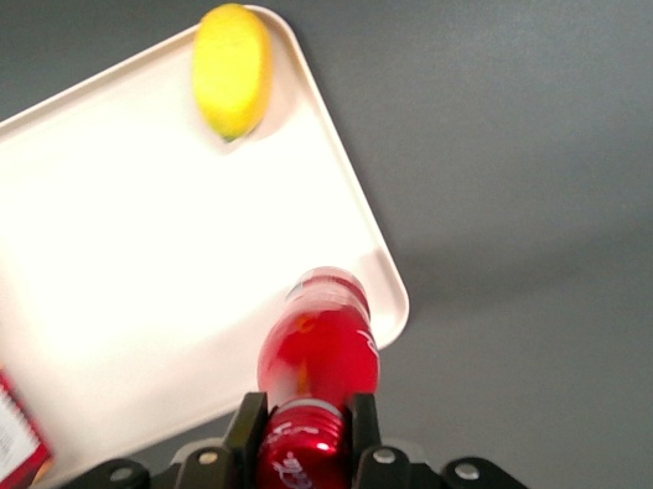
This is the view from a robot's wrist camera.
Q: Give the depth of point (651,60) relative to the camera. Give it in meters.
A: 0.34 meters
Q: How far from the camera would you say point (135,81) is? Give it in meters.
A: 0.35 meters
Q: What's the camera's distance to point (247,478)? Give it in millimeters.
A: 126 millimeters
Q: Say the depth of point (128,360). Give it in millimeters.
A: 377 millimeters
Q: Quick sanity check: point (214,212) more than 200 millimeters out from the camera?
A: yes
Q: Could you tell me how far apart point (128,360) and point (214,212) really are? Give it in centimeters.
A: 14 centimeters
